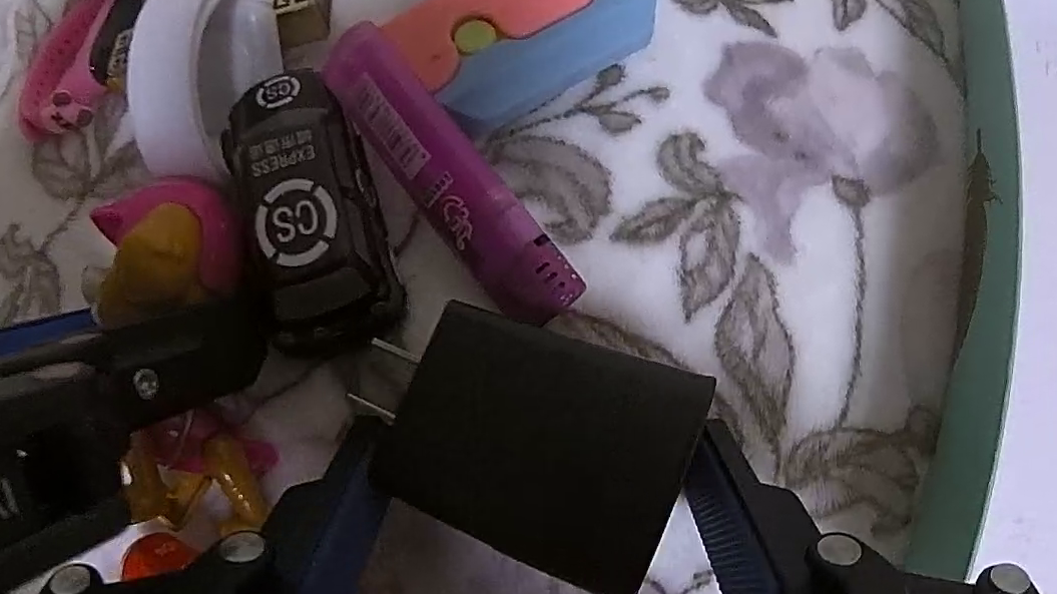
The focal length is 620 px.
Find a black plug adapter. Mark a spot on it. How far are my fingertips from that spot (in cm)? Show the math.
Where the fingertips would meet: pixel (538, 436), depth: about 12.9 cm
Black plug adapter: pixel (530, 439), depth: about 9.5 cm
Forward = object depth - fingertip depth = 9.5 - 12.9 = -3.4 cm
Right of the fingertips: about -0.2 cm
Down from the fingertips: about -0.9 cm
Straight-line distance = sqrt(forward^2 + right^2 + down^2) = sqrt((-3.4)^2 + (-0.2)^2 + (-0.9)^2) = 3.5 cm
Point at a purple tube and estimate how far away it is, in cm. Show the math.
Pixel: (447, 177)
Edges: (416, 203), (478, 152)
Apparent size = sqrt((478 - 416)^2 + (203 - 152)^2) = 80 px
Real size: about 1.7 cm
Depth = focal length * real size / apparent size = 620 * 1.7 / 80 = 13.2 cm
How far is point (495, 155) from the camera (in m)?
0.150
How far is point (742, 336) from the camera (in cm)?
12.9
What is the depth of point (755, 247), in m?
0.135
